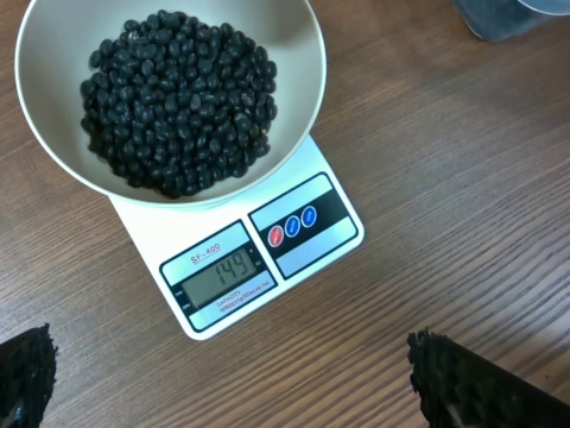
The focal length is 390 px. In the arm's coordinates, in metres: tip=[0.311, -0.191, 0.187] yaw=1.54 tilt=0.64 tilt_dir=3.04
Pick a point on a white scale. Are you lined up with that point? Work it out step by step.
White scale: at (229, 253)
Going straight down, the gripper lands at: (226, 309)
Offset right in the picture ≈ 0.001 m
Offset up in the picture ≈ 0.039 m
Picture right, in the arm's axes = (cos(yaw), sin(yaw)) = (cos(1.54), sin(1.54)) = (0.031, 1.000)
Picture up, in the arm's axes = (-sin(yaw), cos(yaw)) = (-1.000, 0.031)
Move = offset right × picture right + offset up × picture up = 0.001 × (0.031, 1.000) + 0.039 × (-1.000, 0.031) = (-0.039, 0.002) m
Goal = tip + move = (0.311, -0.191) + (-0.039, 0.002) = (0.272, -0.189) m
Distance to move = √((-0.039)² + 0.002²) = 0.039 m
Lined up (within 0.02 m)? 0.039 ≥ 0.02, so no
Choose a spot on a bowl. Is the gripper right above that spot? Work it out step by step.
Bowl: at (65, 29)
Going straight down, the gripper lands at: (226, 309)
Offset right in the picture ≈ -0.102 m
Offset up in the picture ≈ 0.168 m
Picture right, in the arm's axes = (cos(yaw), sin(yaw)) = (cos(1.54), sin(1.54)) = (0.031, 1.000)
Picture up, in the arm's axes = (-sin(yaw), cos(yaw)) = (-1.000, 0.031)
Move = offset right × picture right + offset up × picture up = -0.102 × (0.031, 1.000) + 0.168 × (-1.000, 0.031) = (-0.171, -0.097) m
Goal = tip + move = (0.311, -0.191) + (-0.171, -0.097) = (0.140, -0.288) m
Distance to move = √((-0.171)² + (-0.097)²) = 0.197 m
Lined up (within 0.02 m)? 0.197 ≥ 0.02, so no
